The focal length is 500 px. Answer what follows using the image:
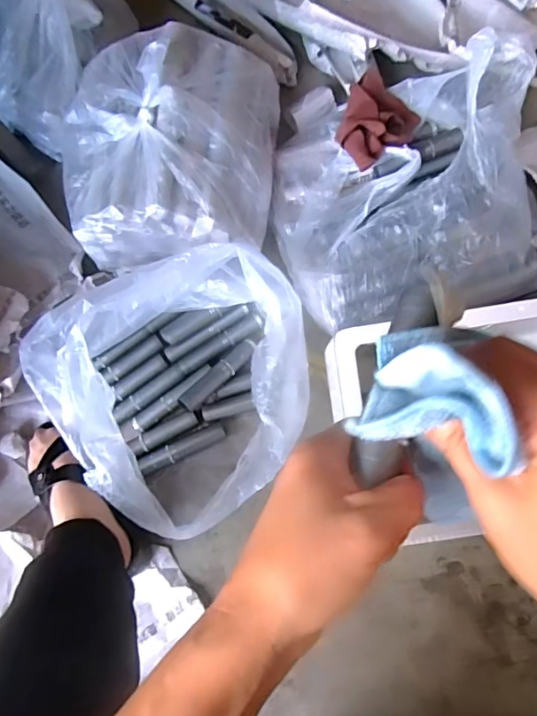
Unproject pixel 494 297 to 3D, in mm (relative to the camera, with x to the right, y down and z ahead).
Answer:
(307, -82, 680)

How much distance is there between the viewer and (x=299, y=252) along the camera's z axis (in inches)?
27.00

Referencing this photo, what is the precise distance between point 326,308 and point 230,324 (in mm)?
144

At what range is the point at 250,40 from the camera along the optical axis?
767mm

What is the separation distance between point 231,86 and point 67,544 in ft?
2.016

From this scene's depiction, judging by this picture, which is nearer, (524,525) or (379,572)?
(524,525)

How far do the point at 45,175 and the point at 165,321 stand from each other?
0.314 meters

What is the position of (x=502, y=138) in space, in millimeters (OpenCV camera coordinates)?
(306, -286, 655)

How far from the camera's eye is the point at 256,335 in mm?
712

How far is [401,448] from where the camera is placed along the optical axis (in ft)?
0.824

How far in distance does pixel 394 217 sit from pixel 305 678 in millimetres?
612

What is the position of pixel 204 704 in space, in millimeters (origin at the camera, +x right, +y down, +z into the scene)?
(-26, 138, 200)

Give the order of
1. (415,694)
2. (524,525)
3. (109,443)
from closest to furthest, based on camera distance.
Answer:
(524,525), (109,443), (415,694)

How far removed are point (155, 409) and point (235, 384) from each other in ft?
0.377

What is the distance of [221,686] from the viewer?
20.1 cm

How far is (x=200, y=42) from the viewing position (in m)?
0.684

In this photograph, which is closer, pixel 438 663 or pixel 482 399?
pixel 482 399

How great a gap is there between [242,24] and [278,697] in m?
0.965

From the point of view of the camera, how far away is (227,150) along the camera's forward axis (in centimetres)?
66.4

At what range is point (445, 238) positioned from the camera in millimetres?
637

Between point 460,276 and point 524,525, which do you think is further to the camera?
point 460,276

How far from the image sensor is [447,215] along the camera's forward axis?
0.640 meters

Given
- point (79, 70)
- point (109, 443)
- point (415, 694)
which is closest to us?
point (109, 443)
